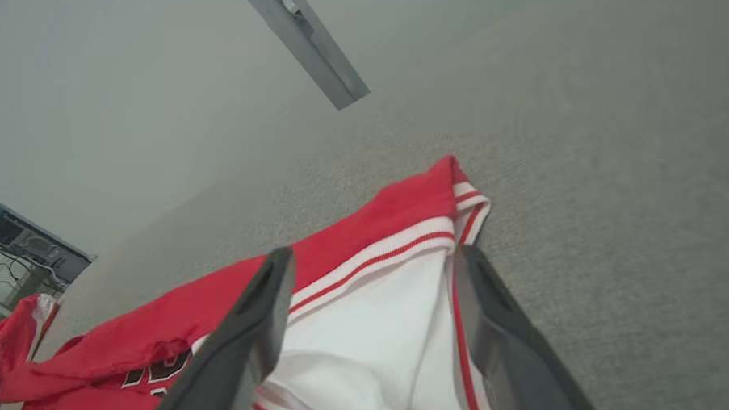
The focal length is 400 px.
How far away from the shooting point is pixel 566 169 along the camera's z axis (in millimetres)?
192

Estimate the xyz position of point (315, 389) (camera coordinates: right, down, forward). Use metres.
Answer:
(-0.020, 0.073, 0.154)

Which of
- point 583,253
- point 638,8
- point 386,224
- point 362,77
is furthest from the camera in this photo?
point 362,77

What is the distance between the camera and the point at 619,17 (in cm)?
25.3

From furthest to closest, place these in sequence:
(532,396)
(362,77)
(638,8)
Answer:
(362,77) → (638,8) → (532,396)

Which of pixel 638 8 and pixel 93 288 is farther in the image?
pixel 93 288

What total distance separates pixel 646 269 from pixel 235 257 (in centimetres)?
27.3

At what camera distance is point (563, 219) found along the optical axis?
175mm

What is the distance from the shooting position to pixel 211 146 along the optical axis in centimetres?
83.9

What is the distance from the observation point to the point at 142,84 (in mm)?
751

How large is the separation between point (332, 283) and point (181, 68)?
664 millimetres

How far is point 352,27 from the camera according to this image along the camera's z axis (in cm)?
64.3

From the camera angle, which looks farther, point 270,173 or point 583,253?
point 270,173

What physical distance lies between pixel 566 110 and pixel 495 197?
6.7 cm

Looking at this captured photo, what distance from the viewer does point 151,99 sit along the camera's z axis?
2.532 feet

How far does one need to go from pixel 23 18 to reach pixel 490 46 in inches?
31.46

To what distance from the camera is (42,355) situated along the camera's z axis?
474mm

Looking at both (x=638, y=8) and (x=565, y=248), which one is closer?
(x=565, y=248)

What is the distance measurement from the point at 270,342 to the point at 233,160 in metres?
0.822

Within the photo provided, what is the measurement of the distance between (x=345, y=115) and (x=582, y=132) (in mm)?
242

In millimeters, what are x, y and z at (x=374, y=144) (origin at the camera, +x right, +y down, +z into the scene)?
(8, -48, 318)

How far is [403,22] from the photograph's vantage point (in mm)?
625

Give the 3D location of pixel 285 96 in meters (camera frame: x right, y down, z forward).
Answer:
(-0.144, -0.197, 0.736)
